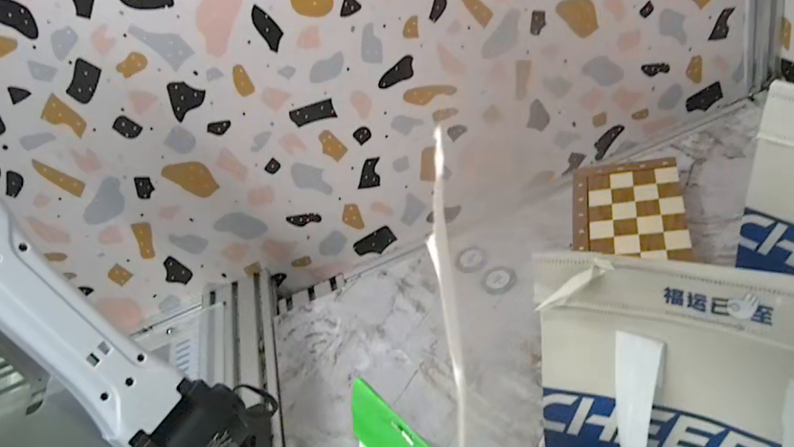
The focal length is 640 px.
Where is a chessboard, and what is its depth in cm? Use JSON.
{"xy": [631, 196], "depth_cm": 72.4}
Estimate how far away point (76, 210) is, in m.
0.740
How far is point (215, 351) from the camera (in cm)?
75.8
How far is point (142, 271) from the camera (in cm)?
80.1
